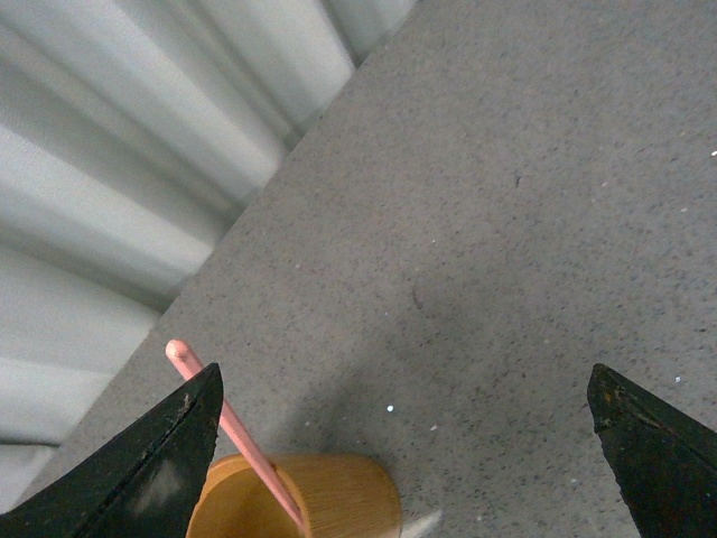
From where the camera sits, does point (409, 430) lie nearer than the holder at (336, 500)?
No.

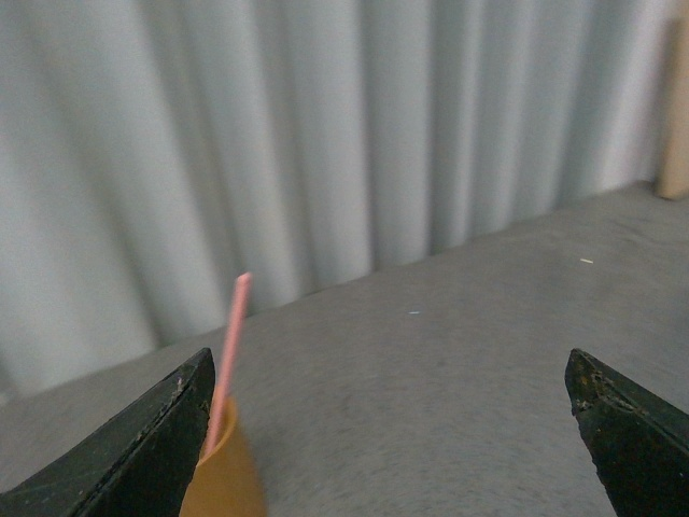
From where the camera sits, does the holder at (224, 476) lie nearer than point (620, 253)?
Yes.

